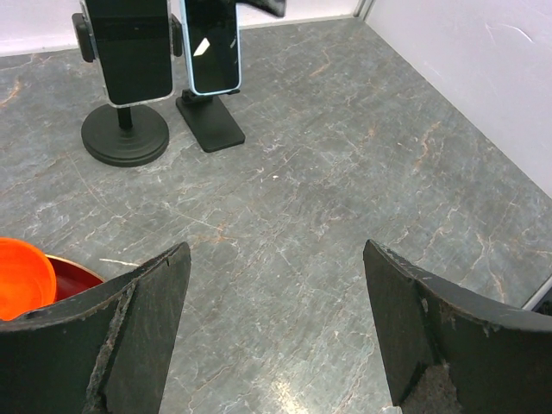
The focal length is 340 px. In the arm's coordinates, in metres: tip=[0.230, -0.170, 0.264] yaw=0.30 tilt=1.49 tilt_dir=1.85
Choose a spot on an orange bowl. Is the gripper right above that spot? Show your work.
Orange bowl: pixel (28, 275)
Spot straight below the gripper: (221, 360)
Gap right in the image ≈ -0.195 m
Gap up in the image ≈ 0.059 m
Image right, in the arm's axes = (cos(yaw), sin(yaw)) = (cos(0.30), sin(0.30)) = (0.955, 0.296)
Image up, in the arm's axes = (-sin(yaw), cos(yaw)) = (-0.296, 0.955)
Move = gap right * image right + gap up * image up = -0.195 * (0.955, 0.296) + 0.059 * (-0.296, 0.955) = (-0.204, -0.001) m
Goal = tip + move = (0.230, -0.170) + (-0.204, -0.001) = (0.026, -0.171) m
Length of the move = sqrt((-0.204)^2 + (-0.001)^2) = 0.204 m
Lined up (within 0.02 m)? 0.204 >= 0.02, so no
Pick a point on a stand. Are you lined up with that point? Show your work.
Stand: pixel (216, 129)
Spot straight below the gripper: (221, 360)
Gap right in the image ≈ -0.042 m
Gap up in the image ≈ 0.322 m
Image right, in the arm's axes = (cos(yaw), sin(yaw)) = (cos(0.30), sin(0.30)) = (0.955, 0.296)
Image up, in the arm's axes = (-sin(yaw), cos(yaw)) = (-0.296, 0.955)
Move = gap right * image right + gap up * image up = -0.042 * (0.955, 0.296) + 0.322 * (-0.296, 0.955) = (-0.135, 0.295) m
Goal = tip + move = (0.230, -0.170) + (-0.135, 0.295) = (0.095, 0.125) m
Length of the move = sqrt((-0.135)^2 + 0.295^2) = 0.324 m
Lined up (within 0.02 m)? 0.324 >= 0.02, so no
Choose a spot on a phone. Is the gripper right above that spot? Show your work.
Phone: pixel (129, 29)
Spot straight below the gripper: (221, 360)
Gap right in the image ≈ -0.128 m
Gap up in the image ≈ 0.243 m
Image right, in the arm's axes = (cos(yaw), sin(yaw)) = (cos(0.30), sin(0.30)) = (0.955, 0.296)
Image up, in the arm's axes = (-sin(yaw), cos(yaw)) = (-0.296, 0.955)
Move = gap right * image right + gap up * image up = -0.128 * (0.955, 0.296) + 0.243 * (-0.296, 0.955) = (-0.194, 0.194) m
Goal = tip + move = (0.230, -0.170) + (-0.194, 0.194) = (0.036, 0.024) m
Length of the move = sqrt((-0.194)^2 + 0.194^2) = 0.274 m
Lined up (within 0.02 m)? 0.274 >= 0.02, so no
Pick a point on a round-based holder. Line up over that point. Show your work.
Round-based holder: pixel (119, 140)
Spot straight below the gripper: (221, 360)
Gap right in the image ≈ -0.165 m
Gap up in the image ≈ 0.259 m
Image right, in the arm's axes = (cos(yaw), sin(yaw)) = (cos(0.30), sin(0.30)) = (0.955, 0.296)
Image up, in the arm's axes = (-sin(yaw), cos(yaw)) = (-0.296, 0.955)
Move = gap right * image right + gap up * image up = -0.165 * (0.955, 0.296) + 0.259 * (-0.296, 0.955) = (-0.234, 0.199) m
Goal = tip + move = (0.230, -0.170) + (-0.234, 0.199) = (-0.004, 0.029) m
Length of the move = sqrt((-0.234)^2 + 0.199^2) = 0.307 m
Lined up before the move (within 0.02 m)? 0.307 >= 0.02, so no
